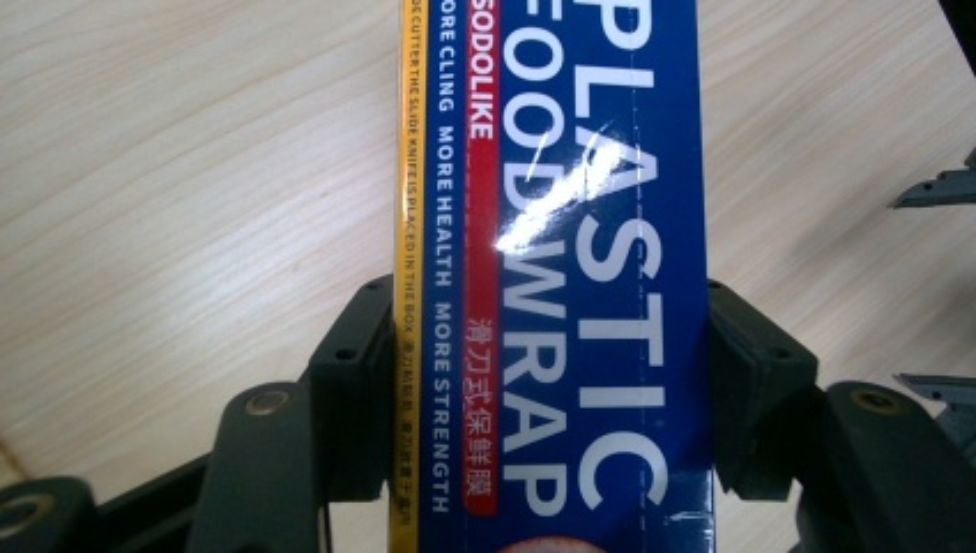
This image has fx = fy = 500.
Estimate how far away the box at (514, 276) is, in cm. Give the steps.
Real size ≈ 5.6 cm
Endpoints: (397, 276), (705, 276)
Size in the image = 705 - 397 = 308 px
Distance from the camera = focal length * real size / size in the image = 500 * 5.6 / 308 = 9.1 cm
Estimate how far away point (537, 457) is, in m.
0.085
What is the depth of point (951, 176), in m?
0.219
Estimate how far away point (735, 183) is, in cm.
28.2
